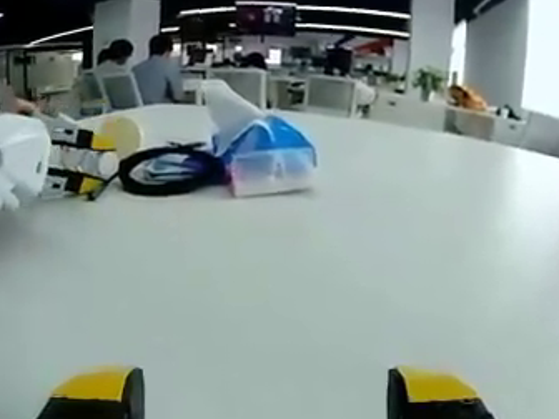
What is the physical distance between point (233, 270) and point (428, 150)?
2.147 feet

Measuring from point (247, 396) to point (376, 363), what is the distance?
0.073 m

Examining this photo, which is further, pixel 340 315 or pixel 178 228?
pixel 178 228

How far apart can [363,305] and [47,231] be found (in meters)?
0.290

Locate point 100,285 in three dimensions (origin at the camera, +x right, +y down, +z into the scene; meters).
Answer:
(-0.126, 0.054, 0.222)

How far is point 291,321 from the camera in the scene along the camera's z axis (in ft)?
0.679

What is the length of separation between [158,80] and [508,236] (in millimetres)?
2924

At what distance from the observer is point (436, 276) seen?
262 mm

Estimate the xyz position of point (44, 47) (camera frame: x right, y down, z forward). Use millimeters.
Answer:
(-3753, -2689, 4325)

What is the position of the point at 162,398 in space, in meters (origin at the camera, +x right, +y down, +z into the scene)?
(-0.054, 0.090, 0.143)

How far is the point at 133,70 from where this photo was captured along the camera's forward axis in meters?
2.602

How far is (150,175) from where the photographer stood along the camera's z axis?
42.8cm

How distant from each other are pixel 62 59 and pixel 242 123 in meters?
5.811

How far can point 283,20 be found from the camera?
13.070ft

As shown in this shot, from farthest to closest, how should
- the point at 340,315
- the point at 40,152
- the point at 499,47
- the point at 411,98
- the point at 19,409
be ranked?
1. the point at 499,47
2. the point at 411,98
3. the point at 40,152
4. the point at 340,315
5. the point at 19,409

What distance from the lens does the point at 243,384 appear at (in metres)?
0.158

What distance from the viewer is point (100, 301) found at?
8.07 inches

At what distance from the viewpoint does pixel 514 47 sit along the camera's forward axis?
3.757 m

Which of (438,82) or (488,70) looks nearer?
(438,82)

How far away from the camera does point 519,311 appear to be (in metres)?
0.215

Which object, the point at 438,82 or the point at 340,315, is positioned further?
the point at 438,82

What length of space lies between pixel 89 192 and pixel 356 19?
19.543 feet

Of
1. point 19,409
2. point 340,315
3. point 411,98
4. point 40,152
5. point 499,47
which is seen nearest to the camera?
point 19,409
